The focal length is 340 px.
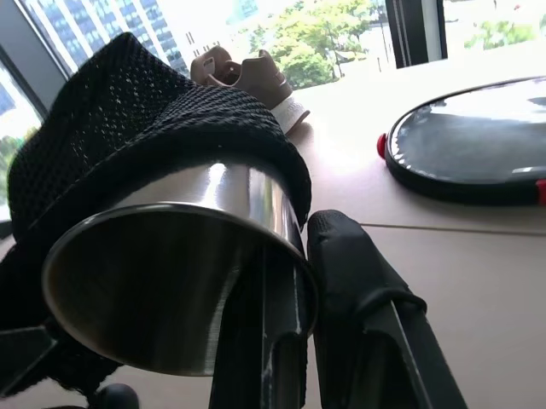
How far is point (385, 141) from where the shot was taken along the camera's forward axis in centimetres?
31.3

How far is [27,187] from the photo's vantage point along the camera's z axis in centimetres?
12.4

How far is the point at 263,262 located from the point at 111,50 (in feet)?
0.362

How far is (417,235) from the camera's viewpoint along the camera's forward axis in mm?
225

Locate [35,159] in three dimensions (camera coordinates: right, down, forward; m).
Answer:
(-0.087, -0.017, 0.126)

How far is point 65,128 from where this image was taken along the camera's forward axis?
119 mm

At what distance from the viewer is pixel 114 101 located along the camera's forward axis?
0.121 m

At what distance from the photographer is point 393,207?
10.23 inches

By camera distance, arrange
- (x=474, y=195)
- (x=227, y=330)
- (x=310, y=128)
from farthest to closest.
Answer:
(x=310, y=128)
(x=474, y=195)
(x=227, y=330)

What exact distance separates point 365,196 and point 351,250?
0.751 feet

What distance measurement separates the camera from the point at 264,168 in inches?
3.12

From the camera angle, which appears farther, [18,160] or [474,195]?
[474,195]

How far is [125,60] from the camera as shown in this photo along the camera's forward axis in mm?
128

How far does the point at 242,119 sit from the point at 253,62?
14.51 inches

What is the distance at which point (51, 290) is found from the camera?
0.216ft

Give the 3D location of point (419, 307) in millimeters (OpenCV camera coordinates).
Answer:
(27, 18, 61)

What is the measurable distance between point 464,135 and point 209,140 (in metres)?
0.264

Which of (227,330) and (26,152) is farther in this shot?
(26,152)

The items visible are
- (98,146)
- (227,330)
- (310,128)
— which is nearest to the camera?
(227,330)

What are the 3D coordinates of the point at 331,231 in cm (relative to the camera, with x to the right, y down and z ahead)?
(1.4, 0.6, 7.3)

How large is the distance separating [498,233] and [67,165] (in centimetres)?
22.9

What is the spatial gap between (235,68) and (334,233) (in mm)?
442

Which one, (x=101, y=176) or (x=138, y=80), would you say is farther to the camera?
(x=138, y=80)
